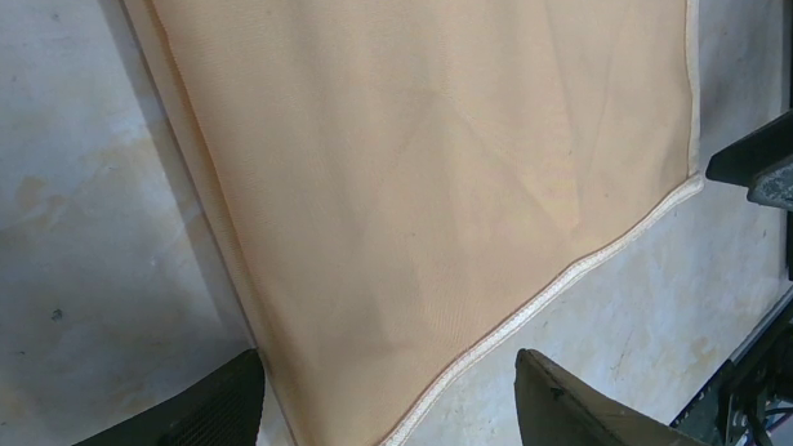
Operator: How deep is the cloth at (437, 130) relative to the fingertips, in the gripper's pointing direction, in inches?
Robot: 2.6 in
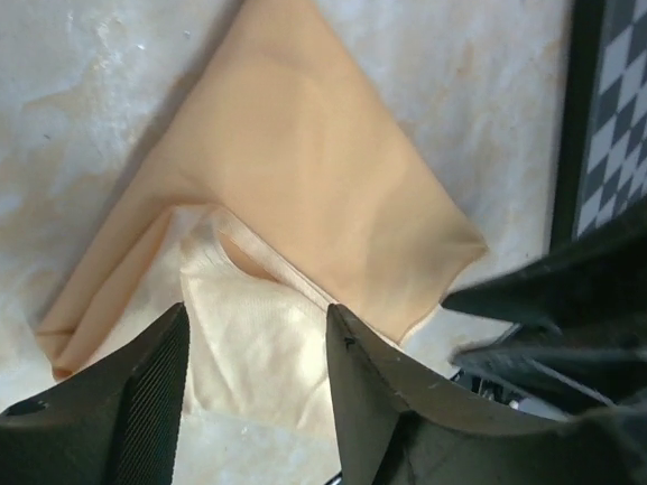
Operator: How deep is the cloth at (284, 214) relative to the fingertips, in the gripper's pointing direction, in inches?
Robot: 3.0 in
